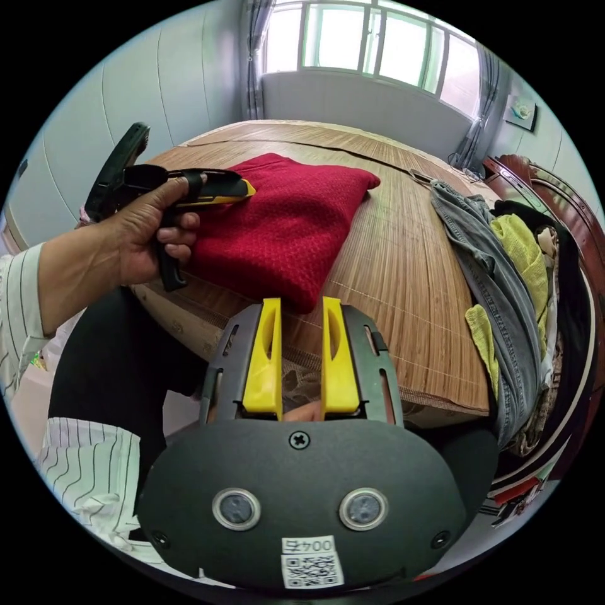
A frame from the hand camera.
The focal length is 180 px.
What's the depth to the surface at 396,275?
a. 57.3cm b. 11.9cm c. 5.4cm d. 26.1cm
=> d
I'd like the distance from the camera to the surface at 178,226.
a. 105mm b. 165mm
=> b
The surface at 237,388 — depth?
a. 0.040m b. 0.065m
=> b
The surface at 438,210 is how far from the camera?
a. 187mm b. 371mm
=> b
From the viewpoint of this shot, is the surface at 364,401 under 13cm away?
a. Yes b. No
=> a
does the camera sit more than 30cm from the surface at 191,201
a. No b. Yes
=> a
